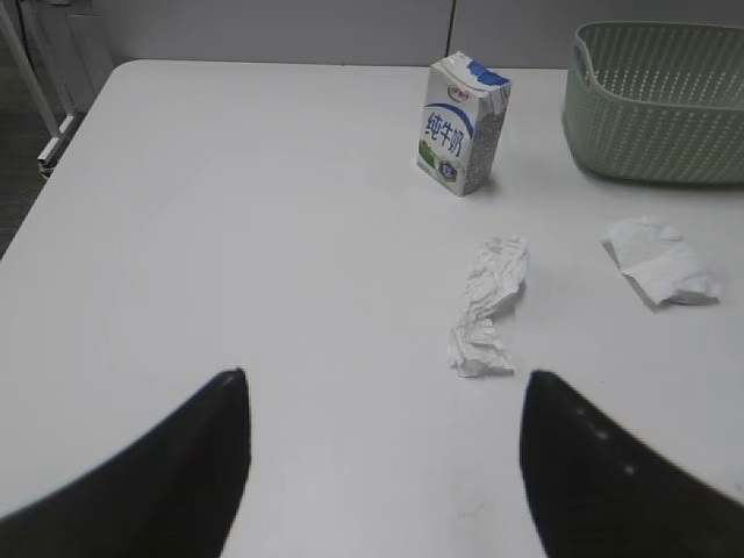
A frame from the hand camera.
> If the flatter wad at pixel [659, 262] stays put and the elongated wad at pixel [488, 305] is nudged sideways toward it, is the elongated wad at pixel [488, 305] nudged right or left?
right
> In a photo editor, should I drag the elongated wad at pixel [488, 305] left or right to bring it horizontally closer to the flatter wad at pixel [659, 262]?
right
